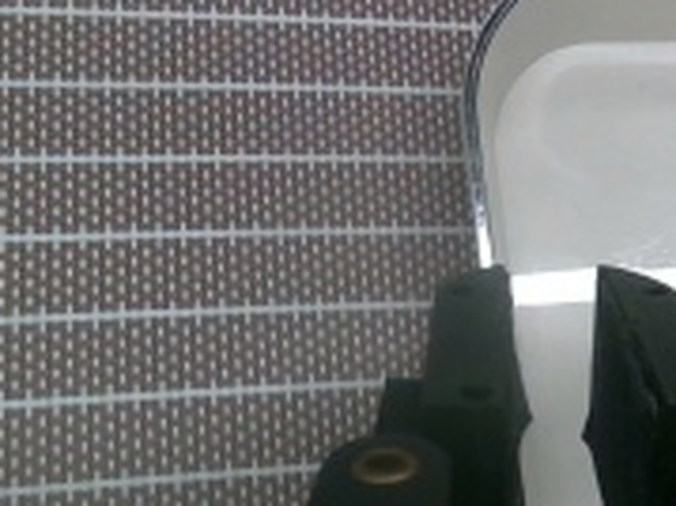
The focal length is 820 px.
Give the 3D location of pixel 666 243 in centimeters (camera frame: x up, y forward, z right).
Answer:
(0.2, 14.2, 6.0)

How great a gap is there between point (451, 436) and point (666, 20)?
109 millimetres

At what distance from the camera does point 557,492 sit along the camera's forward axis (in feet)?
0.421

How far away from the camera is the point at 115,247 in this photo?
137mm

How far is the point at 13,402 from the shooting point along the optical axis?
13.0cm

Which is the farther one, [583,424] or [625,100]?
[625,100]

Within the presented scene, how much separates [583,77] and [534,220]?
3.0 centimetres

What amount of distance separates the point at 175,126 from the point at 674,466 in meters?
0.100

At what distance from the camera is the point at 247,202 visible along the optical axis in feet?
0.460

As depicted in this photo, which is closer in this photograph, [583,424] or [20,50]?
[583,424]

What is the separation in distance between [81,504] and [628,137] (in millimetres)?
111

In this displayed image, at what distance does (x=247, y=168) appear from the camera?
14.1 centimetres

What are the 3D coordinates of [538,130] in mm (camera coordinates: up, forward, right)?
(22, 146, 37)

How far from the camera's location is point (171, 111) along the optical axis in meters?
0.143

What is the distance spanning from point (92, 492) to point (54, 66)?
6.9cm

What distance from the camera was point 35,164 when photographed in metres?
0.139

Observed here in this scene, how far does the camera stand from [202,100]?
0.144 m

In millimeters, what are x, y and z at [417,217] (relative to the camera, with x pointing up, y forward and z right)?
(6, 142, 14)

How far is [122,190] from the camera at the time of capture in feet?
0.457

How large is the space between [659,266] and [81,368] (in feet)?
0.322
